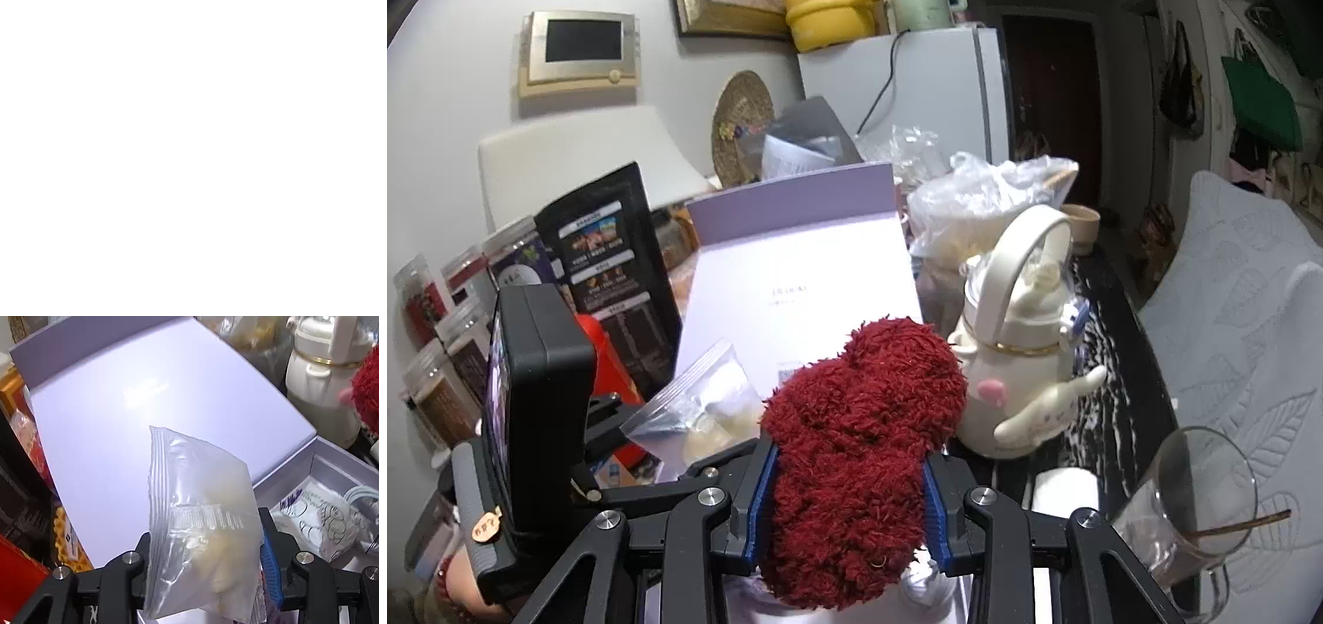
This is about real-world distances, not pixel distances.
**Please compute the straight-line distance between the point at (297,353) and the point at (304,605). Reply in plain English.**
The point at (304,605) lies at a distance from the point at (297,353) of about 22cm.

**What is the distance between the camera and the point at (304,605)? Reply in plain English.**
The point at (304,605) has a depth from the camera of 6cm.

**How far is the point at (71,561) from the point at (138,352)? Reply in plain English.**
The vector from the point at (71,561) to the point at (138,352) has a length of 23cm.

**Camera-to-point at (297,353) range? Reply in plain English.**
The distance from the camera to the point at (297,353) comes out to 20cm.

**Of the point at (138,352) and the point at (71,561), which sits deeper in the scene? Reply in plain English.**
Out of the point at (138,352) and the point at (71,561), the one further from the camera is the point at (138,352).

**Can you estimate how far the point at (262,394) is from the point at (51,530)? Reply in plain English.**
Going straight from the point at (51,530) to the point at (262,394) covers 26cm.

**distance camera the point at (263,398)
Reply in plain English.**
From the viewpoint of this photo, the point at (263,398) is 21cm away.

